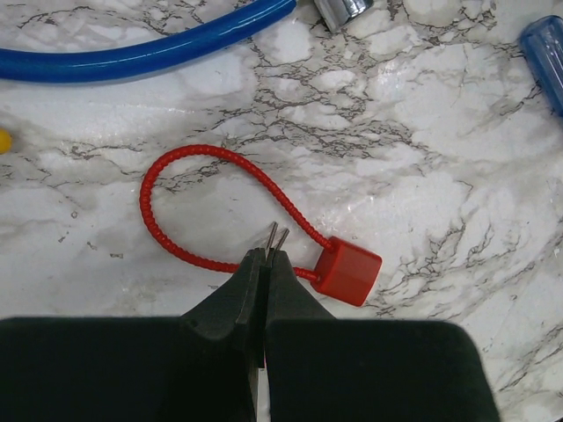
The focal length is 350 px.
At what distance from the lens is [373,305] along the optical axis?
0.232 meters

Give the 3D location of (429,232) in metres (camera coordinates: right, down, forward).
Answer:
(0.098, 0.012, 0.233)

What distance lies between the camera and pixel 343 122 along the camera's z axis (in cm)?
19.9

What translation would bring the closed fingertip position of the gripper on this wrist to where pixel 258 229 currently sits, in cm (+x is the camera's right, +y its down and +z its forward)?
(-0.8, -1.0, 4.8)

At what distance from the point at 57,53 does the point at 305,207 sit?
0.458 feet

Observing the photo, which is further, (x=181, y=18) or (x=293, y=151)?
(x=293, y=151)

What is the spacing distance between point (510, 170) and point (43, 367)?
284mm

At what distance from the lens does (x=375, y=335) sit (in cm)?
3.3

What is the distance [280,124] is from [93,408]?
0.173 metres

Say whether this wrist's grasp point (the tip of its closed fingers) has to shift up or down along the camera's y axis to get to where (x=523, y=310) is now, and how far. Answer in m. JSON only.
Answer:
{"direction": "down", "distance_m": 0.059}

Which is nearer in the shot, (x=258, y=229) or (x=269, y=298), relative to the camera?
(x=269, y=298)

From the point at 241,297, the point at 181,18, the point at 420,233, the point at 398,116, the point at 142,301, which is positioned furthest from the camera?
the point at 420,233

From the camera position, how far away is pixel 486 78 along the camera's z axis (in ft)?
0.727

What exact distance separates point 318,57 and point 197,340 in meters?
0.180

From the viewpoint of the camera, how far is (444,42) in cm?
20.8

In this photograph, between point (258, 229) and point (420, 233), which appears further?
point (420, 233)

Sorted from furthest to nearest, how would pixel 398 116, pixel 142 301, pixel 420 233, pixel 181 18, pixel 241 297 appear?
pixel 420 233, pixel 398 116, pixel 142 301, pixel 181 18, pixel 241 297

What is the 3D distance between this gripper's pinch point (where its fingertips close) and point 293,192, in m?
0.060

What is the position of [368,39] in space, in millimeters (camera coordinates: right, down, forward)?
(47, -100, 193)

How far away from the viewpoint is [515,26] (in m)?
0.220

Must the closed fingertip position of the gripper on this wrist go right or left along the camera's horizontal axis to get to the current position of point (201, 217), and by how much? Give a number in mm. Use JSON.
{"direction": "left", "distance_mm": 38}

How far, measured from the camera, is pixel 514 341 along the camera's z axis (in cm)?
28.2

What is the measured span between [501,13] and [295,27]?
139mm

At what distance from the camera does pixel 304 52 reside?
0.605 ft

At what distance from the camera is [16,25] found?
0.147 m

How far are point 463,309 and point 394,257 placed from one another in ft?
0.263

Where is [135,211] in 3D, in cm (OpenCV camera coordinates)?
(-7.6, -0.2, 17.6)
